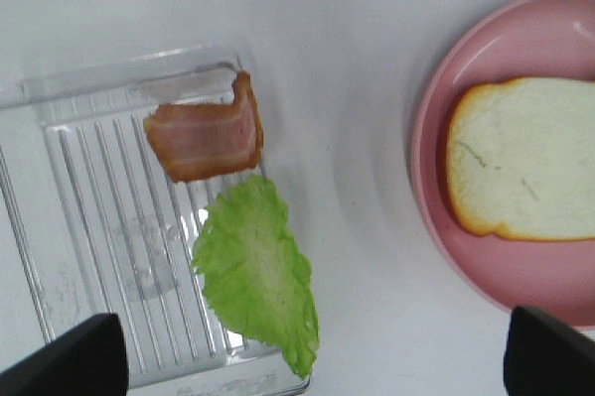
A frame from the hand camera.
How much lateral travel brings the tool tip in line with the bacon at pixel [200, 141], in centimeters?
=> 6.8 left
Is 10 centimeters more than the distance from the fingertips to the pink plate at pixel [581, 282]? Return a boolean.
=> False
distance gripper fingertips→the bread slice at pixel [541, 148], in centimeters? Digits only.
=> 23.5
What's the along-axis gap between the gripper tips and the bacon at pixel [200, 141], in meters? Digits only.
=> 0.195
